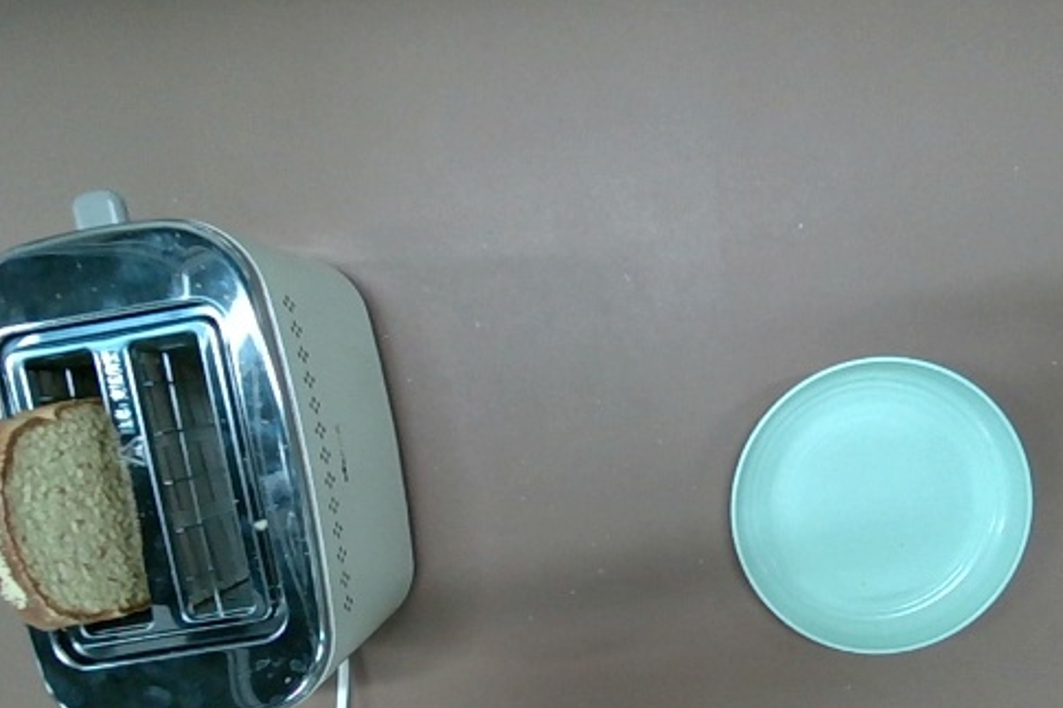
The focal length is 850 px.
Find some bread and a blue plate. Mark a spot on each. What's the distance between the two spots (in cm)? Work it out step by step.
Bread: pixel (51, 505), depth: about 38.7 cm
Blue plate: pixel (884, 483), depth: about 57.5 cm
Gap in the image plane: about 44.1 cm
Depth gap = 57.5 - 38.7 = 18.8 cm
Total distance = sqrt(gap in the image plane^2 + depth gap^2) = sqrt(44.1^2 + 18.8^2) = 47.9 cm
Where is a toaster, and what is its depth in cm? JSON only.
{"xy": [226, 351], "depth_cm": 40.2}
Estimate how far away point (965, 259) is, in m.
0.565
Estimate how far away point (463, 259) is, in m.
0.573
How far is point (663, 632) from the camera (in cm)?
59.6
